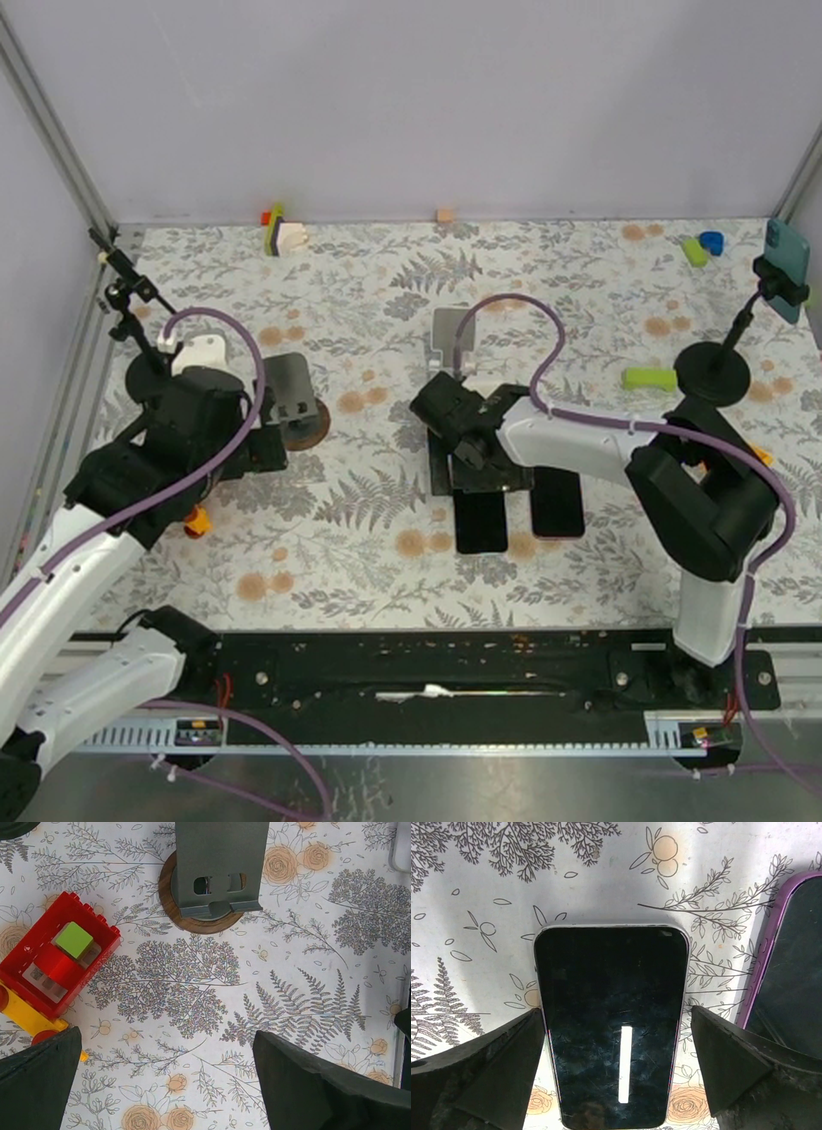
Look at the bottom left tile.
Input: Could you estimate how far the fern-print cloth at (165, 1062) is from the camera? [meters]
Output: Looks like 0.325 m.
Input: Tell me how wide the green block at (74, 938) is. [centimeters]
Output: roughly 2.8 cm
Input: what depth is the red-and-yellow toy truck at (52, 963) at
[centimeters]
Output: It's about 29.0 cm away.
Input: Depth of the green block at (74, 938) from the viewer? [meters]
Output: It's about 0.287 m away.
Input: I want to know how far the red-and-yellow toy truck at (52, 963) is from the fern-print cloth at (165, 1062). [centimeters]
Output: approx 14.7 cm
